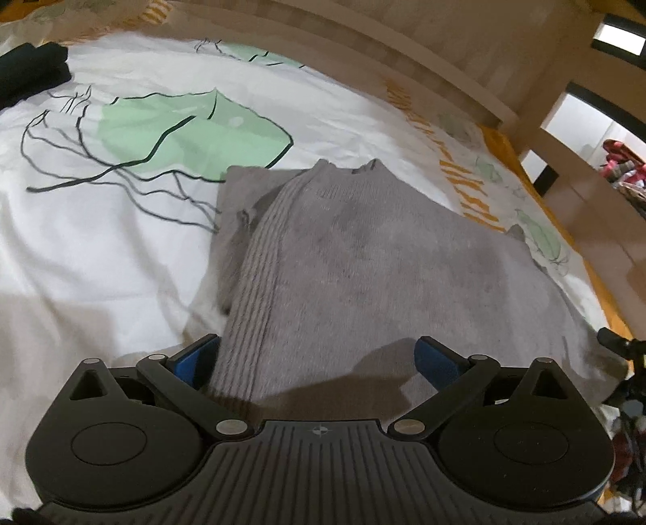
What is the depth value of the surface at (389, 117), in centimeters? Answer in a sentence. Answer: I'd estimate 52.1cm.
Quick one: depth of the surface at (364, 101), in centimeters? Tell me briefly. Answer: Estimated at 51.5cm.
distance the surface at (389, 117) and the surface at (227, 131)
Report lengths in centimeters. Tell me briefly. Answer: Looks like 38.4cm.
Report the depth value at the surface at (227, 131). Report lengths in centimeters. Answer in a sentence. Answer: That's 25.5cm.
Distance between the surface at (252, 447) and the surface at (67, 311) please
Report lengths in centimeters. Answer in a sentence. Answer: My estimate is 11.4cm.
From this vantage point, how far off is the surface at (506, 115), in centimeters? Tell me briefly. Answer: 93.8cm.
